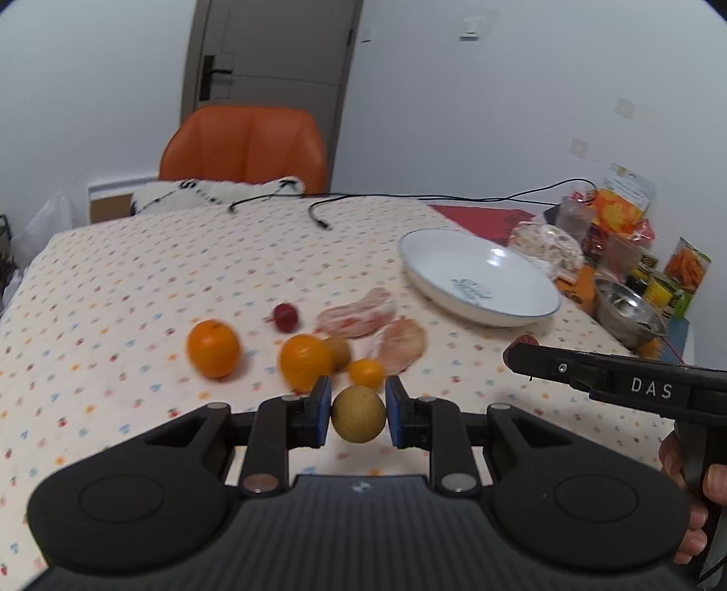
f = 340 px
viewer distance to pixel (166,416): 18.9 centimetres
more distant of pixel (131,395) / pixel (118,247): pixel (118,247)
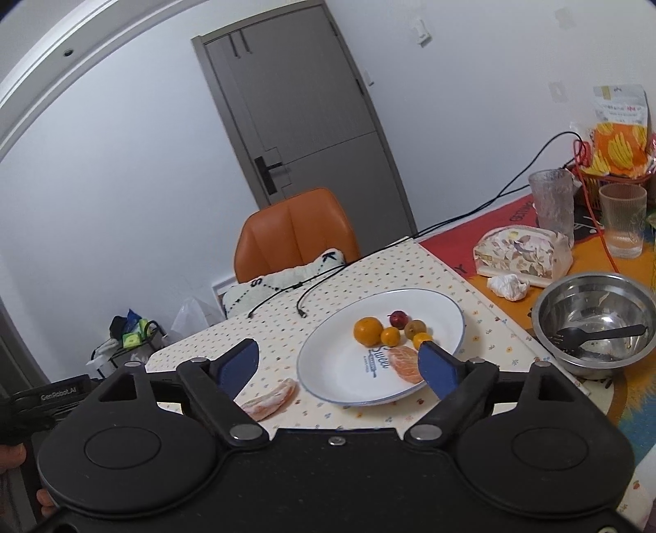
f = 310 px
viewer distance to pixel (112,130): 143.3 centimetres
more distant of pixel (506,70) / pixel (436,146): pixel (436,146)
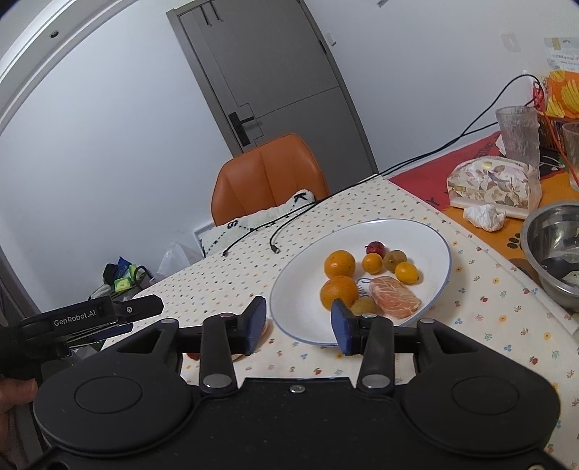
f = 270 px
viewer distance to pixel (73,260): 172.2 centimetres
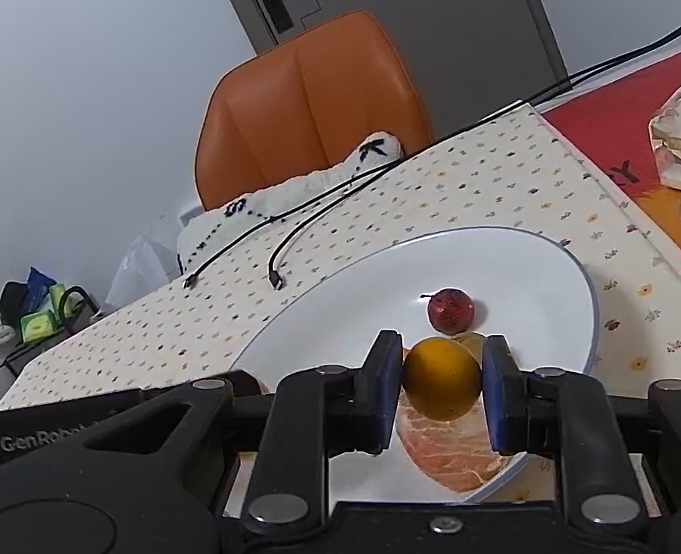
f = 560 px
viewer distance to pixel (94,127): 175.4 centimetres
